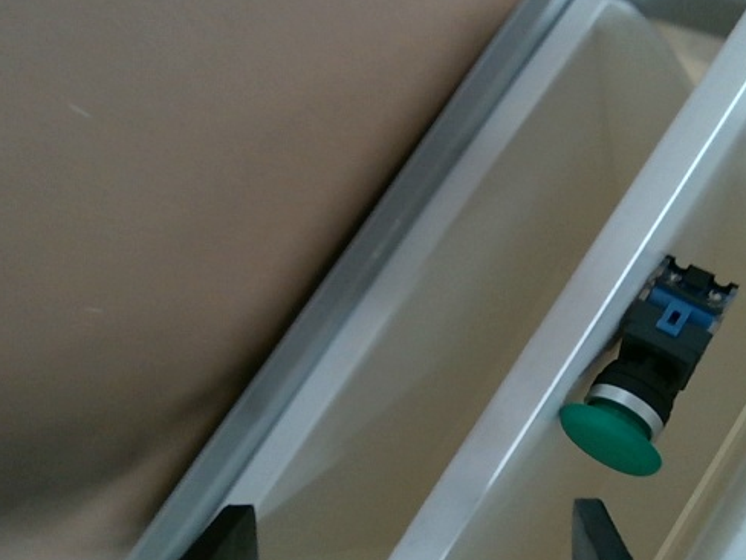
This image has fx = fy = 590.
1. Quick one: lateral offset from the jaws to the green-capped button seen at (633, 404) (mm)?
Right 61 millimeters.
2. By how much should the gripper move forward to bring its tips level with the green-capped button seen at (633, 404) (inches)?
0.3 inches.
